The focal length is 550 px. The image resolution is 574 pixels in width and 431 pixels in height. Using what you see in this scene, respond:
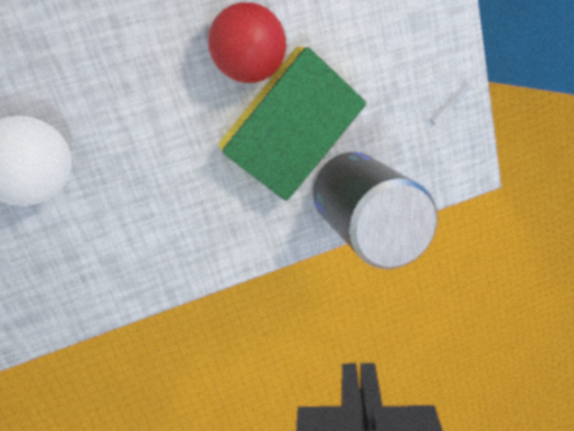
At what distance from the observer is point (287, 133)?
0.45 metres

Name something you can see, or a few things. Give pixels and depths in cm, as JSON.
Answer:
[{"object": "ball", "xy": [247, 42], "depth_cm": 39.5}, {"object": "sponge", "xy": [292, 123], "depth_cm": 44.8}, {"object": "can", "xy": [375, 210], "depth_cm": 40.5}]

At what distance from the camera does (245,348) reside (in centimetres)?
140.7

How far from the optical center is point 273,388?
1.47 metres

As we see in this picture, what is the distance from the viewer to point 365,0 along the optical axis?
46.4 centimetres

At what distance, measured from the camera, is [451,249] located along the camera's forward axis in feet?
4.81

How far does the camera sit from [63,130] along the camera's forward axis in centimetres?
44.2

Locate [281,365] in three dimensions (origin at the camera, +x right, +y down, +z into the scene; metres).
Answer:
(-0.013, 0.396, 1.449)

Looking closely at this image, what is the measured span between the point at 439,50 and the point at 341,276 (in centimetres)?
96.7

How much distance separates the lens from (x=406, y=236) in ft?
1.37

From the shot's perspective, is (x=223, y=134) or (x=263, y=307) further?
(x=263, y=307)

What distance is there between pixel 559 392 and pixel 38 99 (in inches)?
72.02

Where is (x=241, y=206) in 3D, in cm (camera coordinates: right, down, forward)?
(-4.1, -0.8, 49.6)

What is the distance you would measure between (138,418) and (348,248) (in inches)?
26.62

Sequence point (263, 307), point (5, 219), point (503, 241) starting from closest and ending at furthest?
point (5, 219) < point (263, 307) < point (503, 241)

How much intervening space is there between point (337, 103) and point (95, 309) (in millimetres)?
277

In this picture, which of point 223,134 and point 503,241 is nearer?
point 223,134

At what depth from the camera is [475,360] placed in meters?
1.61
